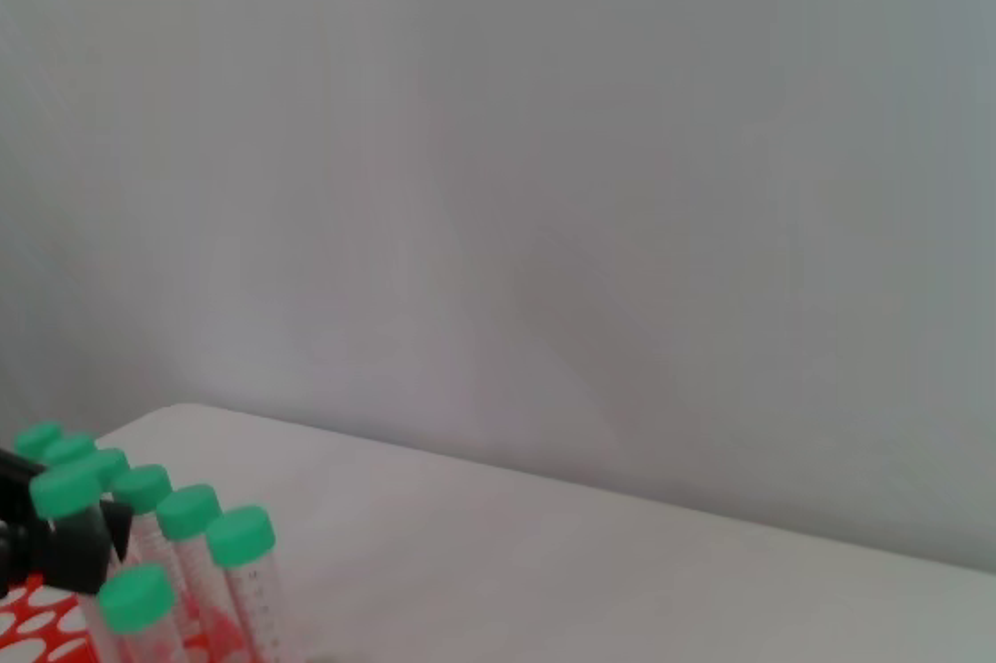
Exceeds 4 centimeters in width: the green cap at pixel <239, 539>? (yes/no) No.
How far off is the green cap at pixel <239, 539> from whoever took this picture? 34.4 centimeters.
